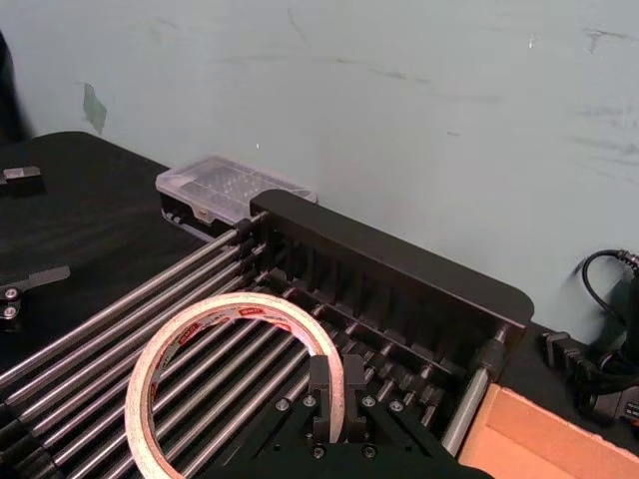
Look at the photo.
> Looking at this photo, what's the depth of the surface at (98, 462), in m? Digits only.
0.222
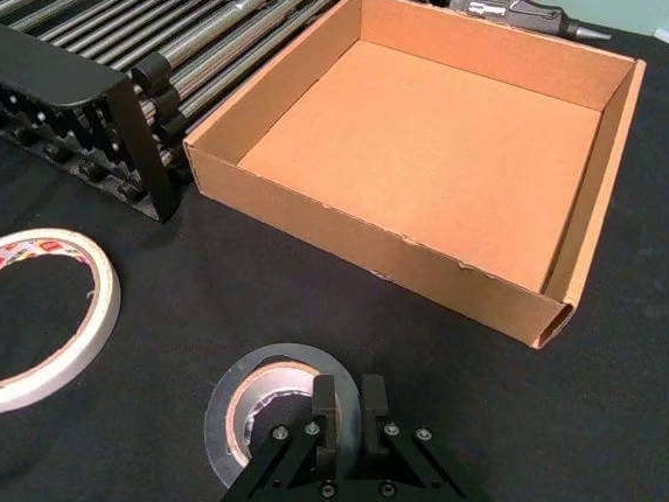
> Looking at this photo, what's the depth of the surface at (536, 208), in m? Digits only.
0.261
